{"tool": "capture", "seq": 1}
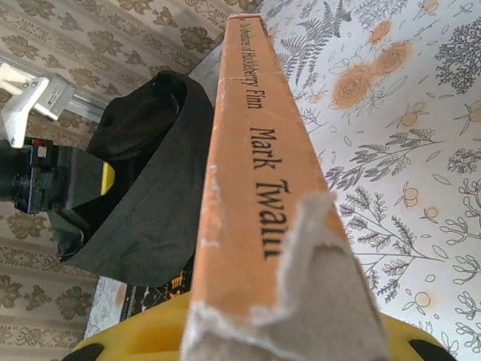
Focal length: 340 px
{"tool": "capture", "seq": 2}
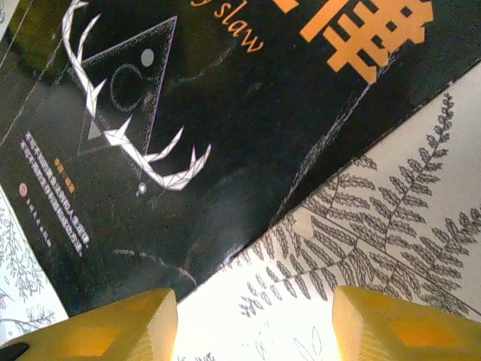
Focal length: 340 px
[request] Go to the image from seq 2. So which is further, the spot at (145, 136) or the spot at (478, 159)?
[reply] the spot at (145, 136)
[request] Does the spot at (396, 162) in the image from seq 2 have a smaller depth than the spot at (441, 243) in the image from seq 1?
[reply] yes
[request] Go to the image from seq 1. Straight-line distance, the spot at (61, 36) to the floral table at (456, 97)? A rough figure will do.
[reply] approximately 74 centimetres
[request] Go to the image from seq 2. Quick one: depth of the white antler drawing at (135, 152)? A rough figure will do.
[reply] approximately 12 centimetres
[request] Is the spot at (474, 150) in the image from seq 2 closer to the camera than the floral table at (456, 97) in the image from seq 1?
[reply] yes
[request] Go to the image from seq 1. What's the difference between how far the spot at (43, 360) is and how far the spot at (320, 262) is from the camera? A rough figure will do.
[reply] approximately 62 centimetres
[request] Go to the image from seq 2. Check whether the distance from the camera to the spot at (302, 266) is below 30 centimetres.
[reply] yes
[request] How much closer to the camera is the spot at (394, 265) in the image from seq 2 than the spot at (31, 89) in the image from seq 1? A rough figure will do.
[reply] 21 centimetres
